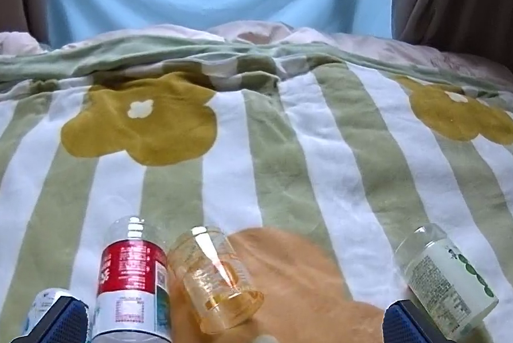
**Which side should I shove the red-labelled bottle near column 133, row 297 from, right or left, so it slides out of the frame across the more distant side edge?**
Left.

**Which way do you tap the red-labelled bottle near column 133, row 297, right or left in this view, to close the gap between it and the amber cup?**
Right.

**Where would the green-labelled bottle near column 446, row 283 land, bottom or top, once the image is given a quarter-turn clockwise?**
Bottom.

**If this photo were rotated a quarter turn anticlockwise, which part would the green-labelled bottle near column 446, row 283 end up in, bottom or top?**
Top.

